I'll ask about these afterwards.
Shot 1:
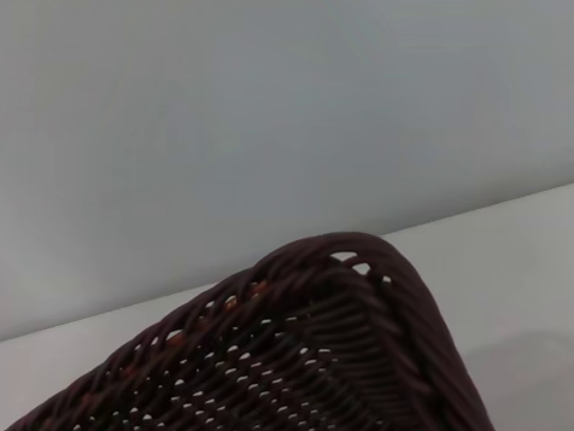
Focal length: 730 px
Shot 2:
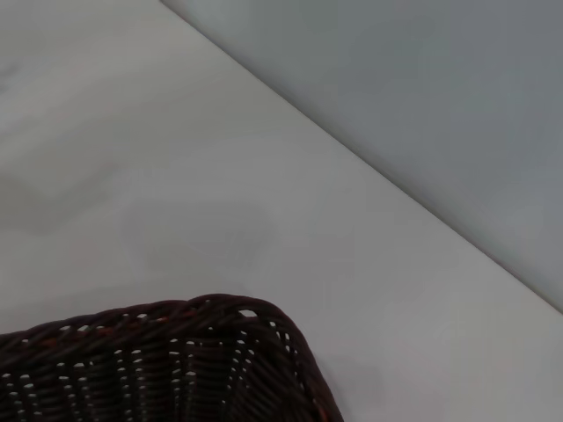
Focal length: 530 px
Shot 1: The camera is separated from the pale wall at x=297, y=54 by 372 millimeters.
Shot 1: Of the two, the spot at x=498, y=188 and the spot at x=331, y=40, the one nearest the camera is the spot at x=331, y=40.
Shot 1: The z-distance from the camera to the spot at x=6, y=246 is 504 millimeters.
